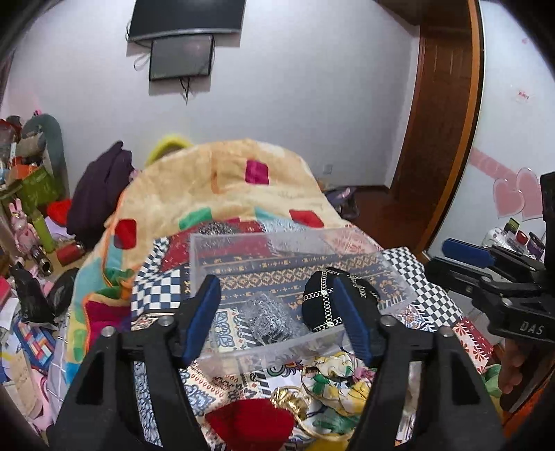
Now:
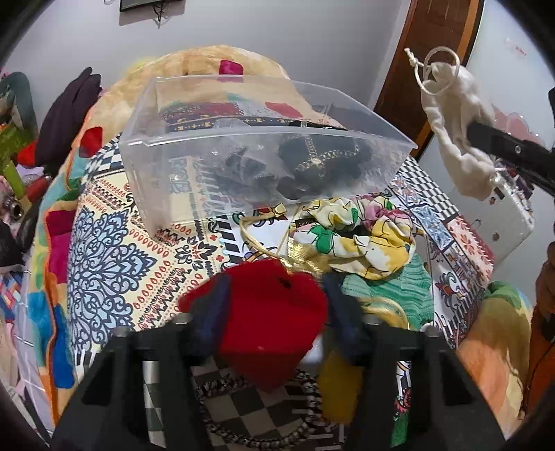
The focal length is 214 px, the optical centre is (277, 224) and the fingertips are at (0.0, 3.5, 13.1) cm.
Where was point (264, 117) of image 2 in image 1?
[290, 252]
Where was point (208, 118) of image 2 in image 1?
[241, 261]
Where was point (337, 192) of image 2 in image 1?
[344, 345]
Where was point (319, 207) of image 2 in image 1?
[324, 362]
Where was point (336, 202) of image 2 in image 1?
[339, 356]
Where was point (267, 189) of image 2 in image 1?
[293, 350]
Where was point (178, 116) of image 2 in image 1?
[214, 255]
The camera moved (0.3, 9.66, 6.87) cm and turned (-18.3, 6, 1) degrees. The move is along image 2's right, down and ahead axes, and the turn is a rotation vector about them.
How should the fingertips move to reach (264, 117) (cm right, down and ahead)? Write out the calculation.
In image 1: (290, 252)
Lens distortion: too large to triangulate
Estimated depth ≈ 28.2 cm
Right of the camera ≈ -1.9 cm
Down from the camera ≈ -15.5 cm
Offset = (right, down, depth) - fingertips = (-1.9, -15.5, 28.2) - (0.0, 3.5, 13.1) = (-1.9, -19.0, 15.1) cm
Between the fingers? no
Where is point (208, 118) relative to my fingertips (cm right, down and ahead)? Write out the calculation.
In image 1: (241, 261)
Lens distortion: too large to triangulate
Estimated depth ≈ 25.2 cm
Right of the camera ≈ -9.4 cm
Down from the camera ≈ -14.3 cm
Offset = (right, down, depth) - fingertips = (-9.4, -14.3, 25.2) - (0.0, 3.5, 13.1) = (-9.4, -17.8, 12.1) cm
Between the fingers? no
